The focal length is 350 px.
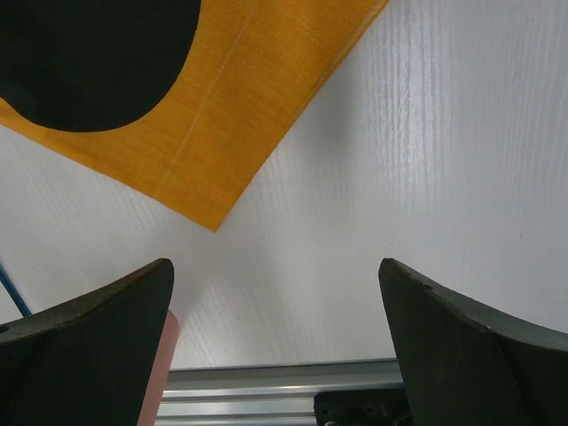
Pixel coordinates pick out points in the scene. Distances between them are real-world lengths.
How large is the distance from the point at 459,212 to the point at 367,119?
86mm

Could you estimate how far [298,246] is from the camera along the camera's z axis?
0.794ft

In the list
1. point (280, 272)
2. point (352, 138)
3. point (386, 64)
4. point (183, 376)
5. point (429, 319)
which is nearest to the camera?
point (429, 319)

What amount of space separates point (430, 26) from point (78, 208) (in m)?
0.245

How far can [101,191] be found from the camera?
0.763 ft

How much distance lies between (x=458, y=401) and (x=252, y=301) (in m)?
0.199

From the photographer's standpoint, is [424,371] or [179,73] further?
[179,73]

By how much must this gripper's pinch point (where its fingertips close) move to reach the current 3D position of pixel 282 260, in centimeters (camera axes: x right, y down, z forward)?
(0.3, 1.2, 10.0)

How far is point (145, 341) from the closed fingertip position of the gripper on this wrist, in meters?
0.058

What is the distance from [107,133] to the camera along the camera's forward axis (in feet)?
0.689

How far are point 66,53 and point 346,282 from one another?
0.225 m

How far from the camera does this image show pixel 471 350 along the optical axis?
79 mm

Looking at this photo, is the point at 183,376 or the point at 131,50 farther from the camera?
the point at 183,376

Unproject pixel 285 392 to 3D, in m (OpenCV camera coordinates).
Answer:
(0.001, 0.164, 0.321)

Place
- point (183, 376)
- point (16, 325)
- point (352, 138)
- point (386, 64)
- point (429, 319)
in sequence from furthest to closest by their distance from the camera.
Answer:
1. point (183, 376)
2. point (352, 138)
3. point (386, 64)
4. point (429, 319)
5. point (16, 325)

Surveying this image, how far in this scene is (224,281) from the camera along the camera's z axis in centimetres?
26.3

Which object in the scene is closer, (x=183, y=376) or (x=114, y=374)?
(x=114, y=374)

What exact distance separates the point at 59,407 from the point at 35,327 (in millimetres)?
18

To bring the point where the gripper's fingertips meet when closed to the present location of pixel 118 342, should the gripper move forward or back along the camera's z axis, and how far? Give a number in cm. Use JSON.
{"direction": "back", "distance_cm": 5.0}

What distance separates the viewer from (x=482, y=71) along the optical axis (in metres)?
0.180

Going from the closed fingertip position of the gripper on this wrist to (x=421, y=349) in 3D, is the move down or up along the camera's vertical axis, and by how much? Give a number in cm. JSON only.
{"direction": "down", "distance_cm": 2.1}

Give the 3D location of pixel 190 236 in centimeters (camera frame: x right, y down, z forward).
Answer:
(-6.6, 1.4, 24.5)

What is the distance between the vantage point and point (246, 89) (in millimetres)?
191

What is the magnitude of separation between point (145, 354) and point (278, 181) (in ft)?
0.427

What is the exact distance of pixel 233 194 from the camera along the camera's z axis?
225mm

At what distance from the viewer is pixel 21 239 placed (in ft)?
0.849

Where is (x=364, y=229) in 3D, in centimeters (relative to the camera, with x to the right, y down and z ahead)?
(5.3, 0.9, 23.2)
